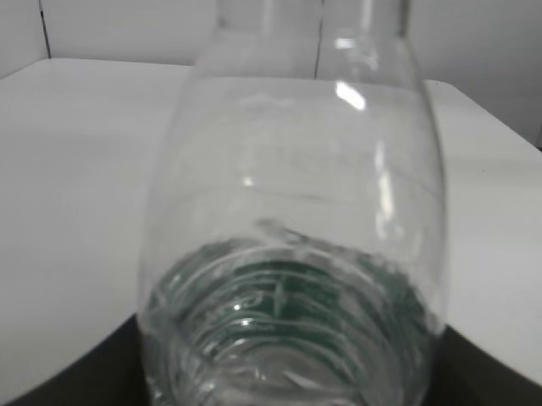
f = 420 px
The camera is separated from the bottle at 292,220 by 29 cm.
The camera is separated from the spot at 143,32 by 61 cm.
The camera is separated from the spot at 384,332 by 11 cm.
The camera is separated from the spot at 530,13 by 59 cm.
